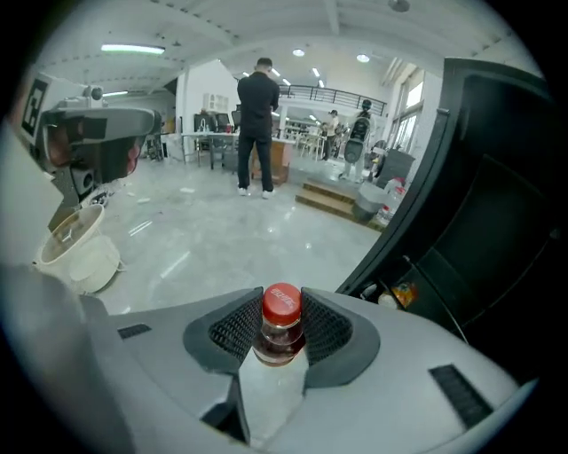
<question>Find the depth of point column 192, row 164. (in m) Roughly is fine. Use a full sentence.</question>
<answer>In camera coordinates, point column 192, row 164 has a depth of 3.01 metres.</answer>
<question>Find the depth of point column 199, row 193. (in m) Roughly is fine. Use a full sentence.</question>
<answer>In camera coordinates, point column 199, row 193 has a depth of 1.72 metres.</answer>
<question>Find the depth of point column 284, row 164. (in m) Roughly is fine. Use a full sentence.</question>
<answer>In camera coordinates, point column 284, row 164 has a depth of 2.20 metres.</answer>
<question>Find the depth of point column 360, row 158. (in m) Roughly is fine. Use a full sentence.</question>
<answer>In camera coordinates, point column 360, row 158 has a depth of 2.12 metres.</answer>
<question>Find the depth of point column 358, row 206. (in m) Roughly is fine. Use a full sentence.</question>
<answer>In camera coordinates, point column 358, row 206 has a depth of 1.63 metres.</answer>
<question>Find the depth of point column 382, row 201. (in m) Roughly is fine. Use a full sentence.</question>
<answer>In camera coordinates, point column 382, row 201 has a depth of 1.46 metres.</answer>
